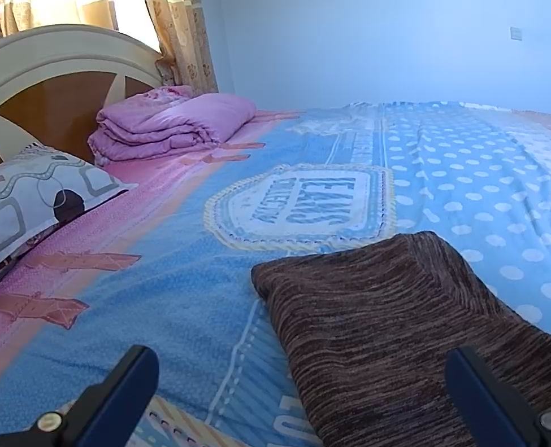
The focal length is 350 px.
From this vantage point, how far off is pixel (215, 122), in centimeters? 104.0 centimeters
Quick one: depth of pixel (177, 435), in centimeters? 21.5 centimeters
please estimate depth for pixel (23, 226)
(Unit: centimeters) 51.1 centimeters
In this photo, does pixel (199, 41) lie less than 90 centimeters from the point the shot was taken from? Nope
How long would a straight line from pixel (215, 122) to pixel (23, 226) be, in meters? 0.672 meters
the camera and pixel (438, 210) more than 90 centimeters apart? Nope
